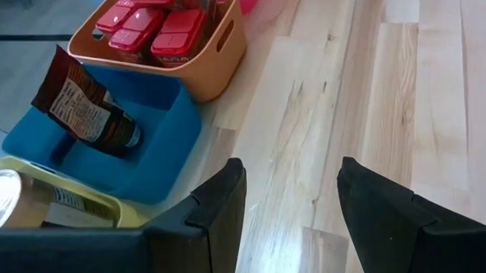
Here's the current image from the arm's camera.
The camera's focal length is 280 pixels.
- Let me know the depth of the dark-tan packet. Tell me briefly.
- About 27.2 cm from the camera.
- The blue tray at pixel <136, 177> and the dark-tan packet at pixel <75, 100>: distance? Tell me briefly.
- 10.4 cm
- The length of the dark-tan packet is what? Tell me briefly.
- Somewhere around 12.0 cm.
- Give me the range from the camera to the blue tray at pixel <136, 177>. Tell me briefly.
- Around 24.7 cm.
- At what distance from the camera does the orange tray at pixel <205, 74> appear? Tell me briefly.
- Estimated at 31.2 cm.
